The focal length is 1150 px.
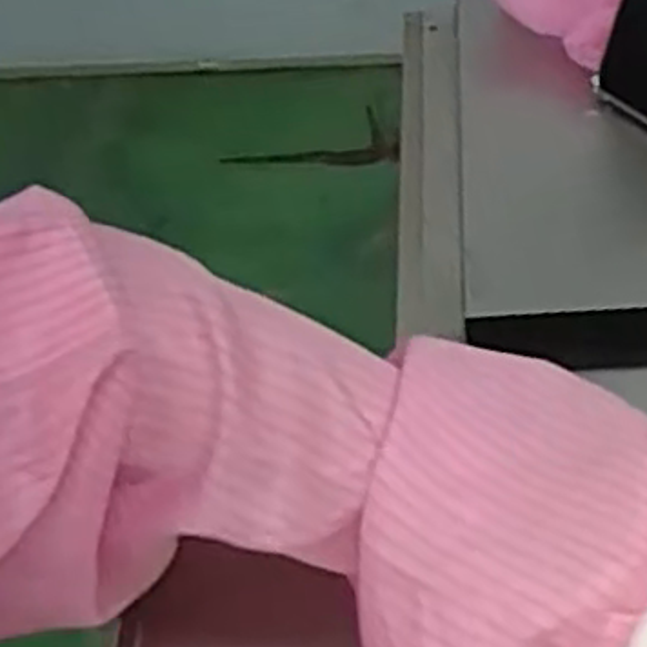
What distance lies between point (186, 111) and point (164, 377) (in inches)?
61.89

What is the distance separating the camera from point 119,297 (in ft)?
1.203

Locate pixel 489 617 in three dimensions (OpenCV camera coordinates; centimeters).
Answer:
(4.7, 8.1, 33.0)

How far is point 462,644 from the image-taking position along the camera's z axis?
1.094ft

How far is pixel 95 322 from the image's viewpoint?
357 mm

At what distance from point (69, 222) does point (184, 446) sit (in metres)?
0.079

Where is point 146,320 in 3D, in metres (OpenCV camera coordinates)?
(-0.053, -0.002, 0.367)

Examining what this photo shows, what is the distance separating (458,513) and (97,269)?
0.434 ft

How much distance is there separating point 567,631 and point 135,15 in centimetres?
157.1

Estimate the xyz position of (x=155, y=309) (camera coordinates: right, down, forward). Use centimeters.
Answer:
(-5.1, -0.5, 36.9)

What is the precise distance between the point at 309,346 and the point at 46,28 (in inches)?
61.24

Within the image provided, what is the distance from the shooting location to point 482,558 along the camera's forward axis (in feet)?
1.103

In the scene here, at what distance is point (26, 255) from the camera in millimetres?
362

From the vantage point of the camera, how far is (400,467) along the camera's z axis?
353 mm

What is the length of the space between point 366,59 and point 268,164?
0.772ft

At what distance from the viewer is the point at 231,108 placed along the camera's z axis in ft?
6.105

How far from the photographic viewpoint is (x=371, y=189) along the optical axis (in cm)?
173.0

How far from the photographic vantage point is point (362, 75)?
1846 millimetres
